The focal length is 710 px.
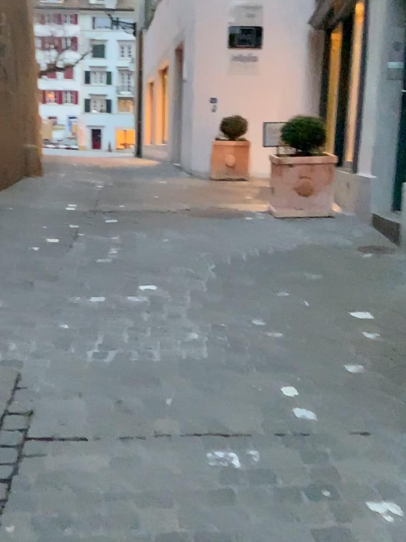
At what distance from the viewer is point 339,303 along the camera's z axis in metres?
4.02

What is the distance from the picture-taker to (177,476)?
7.28ft

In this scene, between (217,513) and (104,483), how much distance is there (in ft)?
1.23

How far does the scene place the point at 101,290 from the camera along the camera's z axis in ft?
13.6

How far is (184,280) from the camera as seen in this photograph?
440 cm

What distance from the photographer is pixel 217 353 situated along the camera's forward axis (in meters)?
3.24

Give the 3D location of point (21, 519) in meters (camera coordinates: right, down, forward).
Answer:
(-0.51, 0.71, 1.98)

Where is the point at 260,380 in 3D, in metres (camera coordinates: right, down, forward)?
(0.24, 0.46, 2.97)

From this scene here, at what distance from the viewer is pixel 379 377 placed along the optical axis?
304 cm

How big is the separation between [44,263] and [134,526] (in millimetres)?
2996

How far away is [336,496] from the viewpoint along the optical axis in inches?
83.9

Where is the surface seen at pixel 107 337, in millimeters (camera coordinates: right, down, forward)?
(-462, 321, 3407)

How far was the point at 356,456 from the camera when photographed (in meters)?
2.37

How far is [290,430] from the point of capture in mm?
2543
